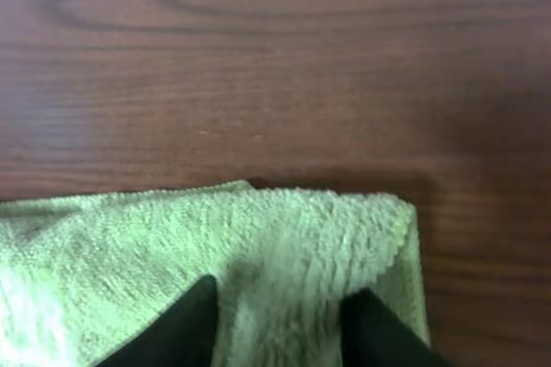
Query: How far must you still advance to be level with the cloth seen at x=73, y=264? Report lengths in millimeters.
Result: 33 millimeters
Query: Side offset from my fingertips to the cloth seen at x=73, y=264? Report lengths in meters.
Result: left by 0.081 meters
